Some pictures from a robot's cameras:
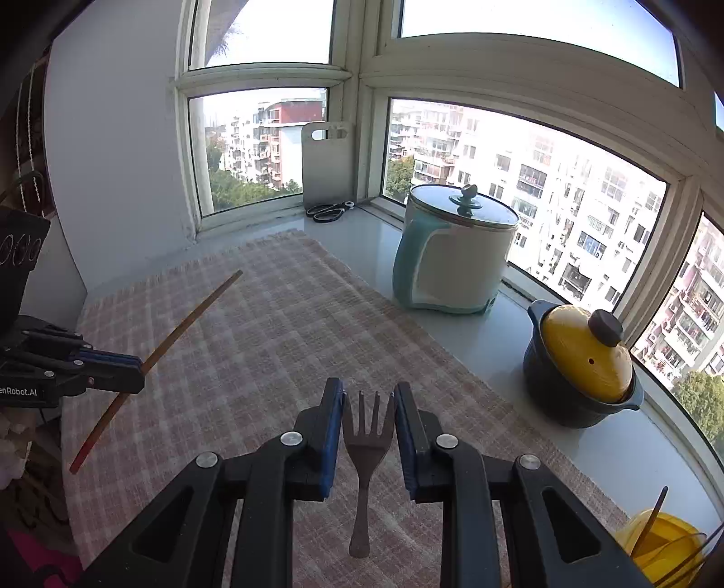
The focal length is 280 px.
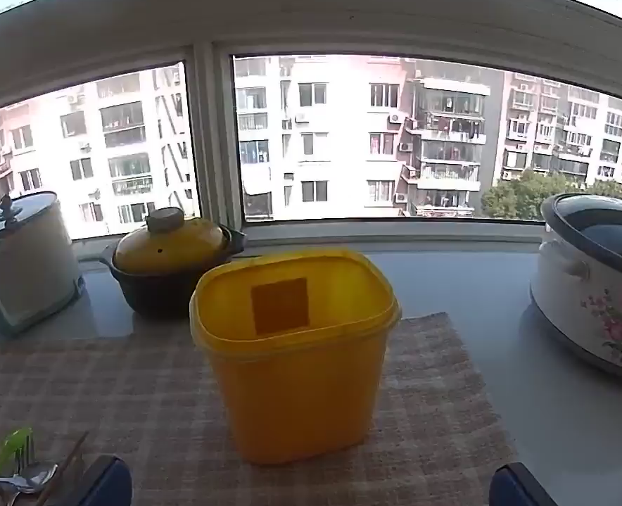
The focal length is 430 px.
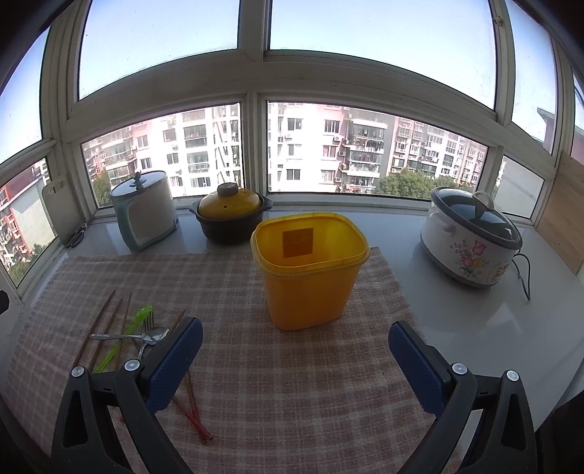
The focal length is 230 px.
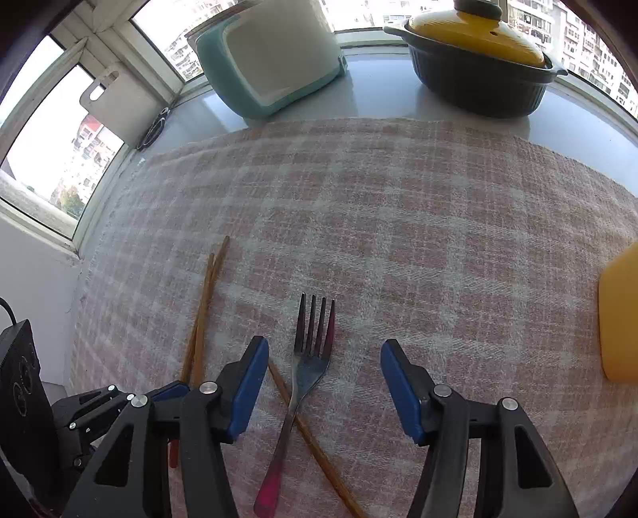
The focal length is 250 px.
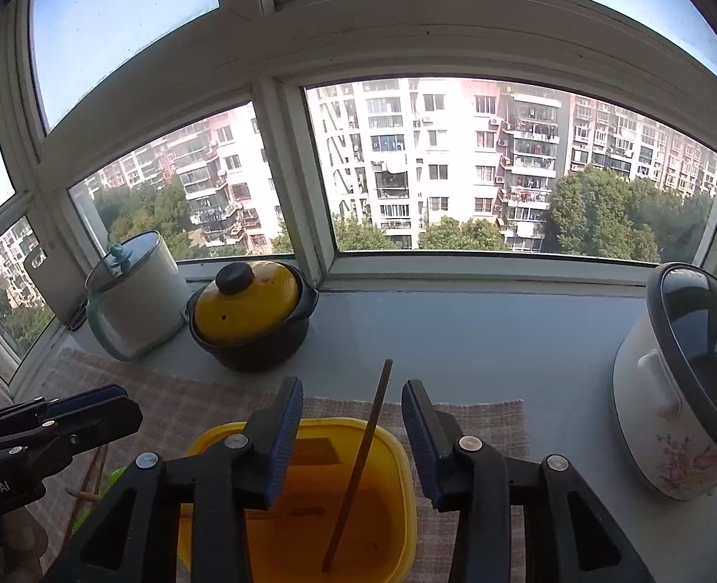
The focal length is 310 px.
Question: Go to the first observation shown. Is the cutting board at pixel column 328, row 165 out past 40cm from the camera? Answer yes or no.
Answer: yes

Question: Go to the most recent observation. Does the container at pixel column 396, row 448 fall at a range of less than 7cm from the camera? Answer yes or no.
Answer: no

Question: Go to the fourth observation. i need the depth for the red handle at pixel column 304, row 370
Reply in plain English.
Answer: 14.4cm.

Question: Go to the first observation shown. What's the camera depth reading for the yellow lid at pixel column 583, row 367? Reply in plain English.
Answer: I'd say 21.7cm.

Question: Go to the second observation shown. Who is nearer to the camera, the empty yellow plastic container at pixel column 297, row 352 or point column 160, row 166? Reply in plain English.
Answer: Pretty sure it's the empty yellow plastic container at pixel column 297, row 352.

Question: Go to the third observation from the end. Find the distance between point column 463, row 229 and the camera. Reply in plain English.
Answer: Roughly 35.1cm from the viewpoint.

